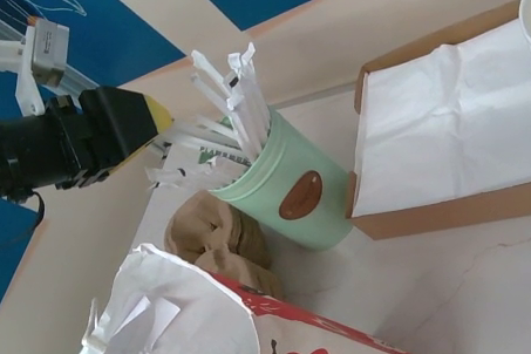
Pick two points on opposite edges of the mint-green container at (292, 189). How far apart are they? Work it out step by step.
Physical size ~ 9.5 cm
Edges: (270, 225), (323, 152)
Apparent size = sqrt((323 - 270)**2 + (225 - 152)**2) = 90 px
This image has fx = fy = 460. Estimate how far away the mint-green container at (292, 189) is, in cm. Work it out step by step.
Depth = focal length * physical size / apparent size = 460 * 9.5 / 90 = 48.6 cm
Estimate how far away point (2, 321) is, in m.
0.731
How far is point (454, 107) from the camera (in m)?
0.456
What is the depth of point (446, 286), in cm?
43.1
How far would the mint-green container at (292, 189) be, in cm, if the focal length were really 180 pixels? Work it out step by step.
Depth = focal length * physical size / apparent size = 180 * 9.5 / 90 = 19.0 cm
